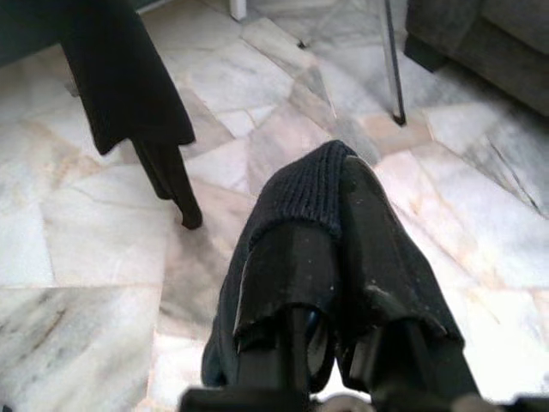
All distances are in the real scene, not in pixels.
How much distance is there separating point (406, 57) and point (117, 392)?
3.788ft

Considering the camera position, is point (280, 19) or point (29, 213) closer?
point (29, 213)

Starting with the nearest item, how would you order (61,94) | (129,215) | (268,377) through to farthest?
1. (268,377)
2. (129,215)
3. (61,94)

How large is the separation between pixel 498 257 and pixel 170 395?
74.9 centimetres

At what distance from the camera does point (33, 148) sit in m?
0.910

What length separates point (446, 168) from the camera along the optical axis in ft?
2.918

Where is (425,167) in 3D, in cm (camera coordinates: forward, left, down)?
(89.0, -38.5, -9.1)

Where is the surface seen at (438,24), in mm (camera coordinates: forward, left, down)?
(920, -437, -476)

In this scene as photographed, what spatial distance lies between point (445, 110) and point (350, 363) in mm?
1062

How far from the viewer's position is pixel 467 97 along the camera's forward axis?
3.300 feet

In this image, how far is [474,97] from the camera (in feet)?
3.300

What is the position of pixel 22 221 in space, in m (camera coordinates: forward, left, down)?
(0.816, 0.593, 0.043)

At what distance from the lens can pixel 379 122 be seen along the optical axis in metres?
0.957

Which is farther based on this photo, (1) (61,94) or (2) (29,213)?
(1) (61,94)

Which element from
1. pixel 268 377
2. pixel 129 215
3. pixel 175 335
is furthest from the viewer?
pixel 129 215

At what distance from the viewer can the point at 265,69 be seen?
105.2 cm

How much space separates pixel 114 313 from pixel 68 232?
0.237 m

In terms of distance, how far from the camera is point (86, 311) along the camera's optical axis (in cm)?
71.6

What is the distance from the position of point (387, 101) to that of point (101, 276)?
0.863 metres

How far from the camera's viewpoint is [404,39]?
1118mm

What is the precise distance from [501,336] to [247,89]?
86.3 cm

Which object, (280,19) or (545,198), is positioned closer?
(545,198)

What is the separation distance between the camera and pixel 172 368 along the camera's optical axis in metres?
0.663
